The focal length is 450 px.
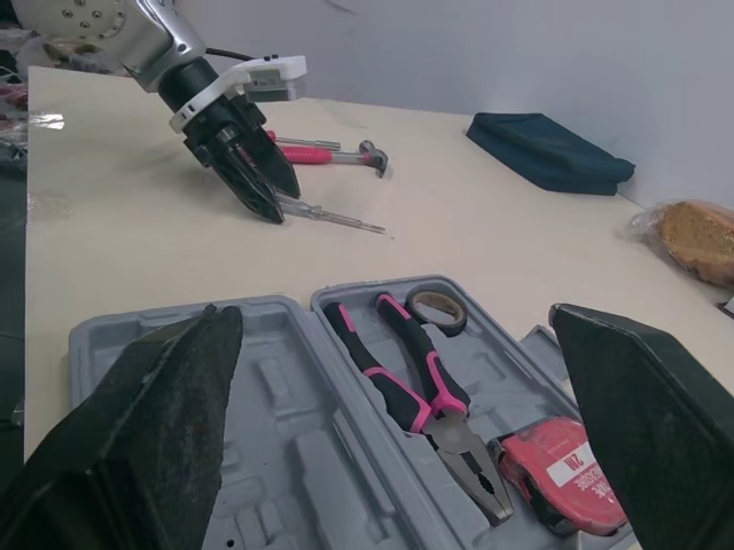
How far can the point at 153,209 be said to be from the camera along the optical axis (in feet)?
1.178

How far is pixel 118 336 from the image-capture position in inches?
9.19

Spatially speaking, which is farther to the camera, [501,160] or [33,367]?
[501,160]

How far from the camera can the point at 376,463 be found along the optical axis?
0.205 meters

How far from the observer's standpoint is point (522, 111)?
0.872 meters

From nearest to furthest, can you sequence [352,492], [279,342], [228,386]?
[228,386]
[352,492]
[279,342]

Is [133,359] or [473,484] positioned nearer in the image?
[133,359]

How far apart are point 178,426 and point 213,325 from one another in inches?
0.93

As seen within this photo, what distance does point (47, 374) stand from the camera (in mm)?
219

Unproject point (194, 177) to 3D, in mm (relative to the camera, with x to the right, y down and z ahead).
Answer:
(-162, -92, 417)

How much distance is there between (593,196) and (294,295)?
1.872 feet

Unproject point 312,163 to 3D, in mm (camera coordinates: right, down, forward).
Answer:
(-65, -129, 516)

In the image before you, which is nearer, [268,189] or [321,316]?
[321,316]

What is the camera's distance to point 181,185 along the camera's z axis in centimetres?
40.0

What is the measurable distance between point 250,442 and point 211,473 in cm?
13.9

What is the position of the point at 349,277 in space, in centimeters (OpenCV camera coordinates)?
(-1.6, 0.1, 35.2)

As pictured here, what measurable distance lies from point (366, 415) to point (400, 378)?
4.2 cm

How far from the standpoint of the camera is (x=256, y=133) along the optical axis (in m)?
0.387

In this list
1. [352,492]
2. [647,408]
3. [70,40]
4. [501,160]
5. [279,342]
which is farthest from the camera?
[501,160]

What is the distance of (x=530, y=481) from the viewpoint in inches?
8.63

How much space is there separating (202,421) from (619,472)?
70 millimetres

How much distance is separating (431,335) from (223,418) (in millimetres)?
221

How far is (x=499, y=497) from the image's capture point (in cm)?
20.8
